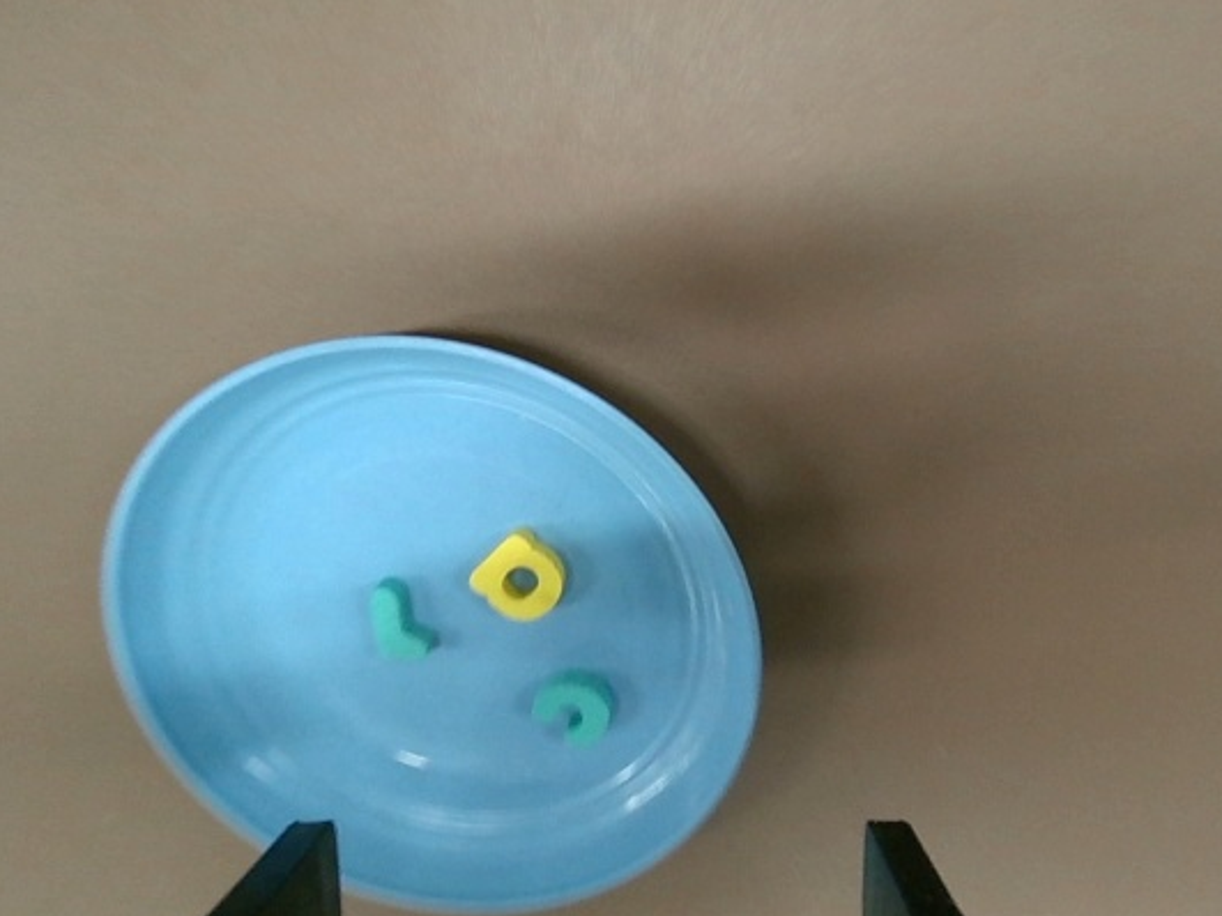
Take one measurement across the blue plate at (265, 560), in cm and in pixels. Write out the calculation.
Real size ≈ 19.6 cm
Edge pixels: (133, 471), (736, 773)
Apparent size = √((736 − 133)² + (773 − 471)²) = 674 px
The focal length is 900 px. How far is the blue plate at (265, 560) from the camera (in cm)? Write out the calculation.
Depth = focal length × real size ÷ apparent size = 900 × 19.6 ÷ 674 = 26.2 cm
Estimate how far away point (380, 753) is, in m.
0.301
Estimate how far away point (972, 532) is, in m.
0.270
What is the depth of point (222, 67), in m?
0.230
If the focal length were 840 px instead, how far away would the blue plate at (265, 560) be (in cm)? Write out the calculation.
Depth = focal length × real size ÷ apparent size = 840 × 19.6 ÷ 674 = 24.4 cm
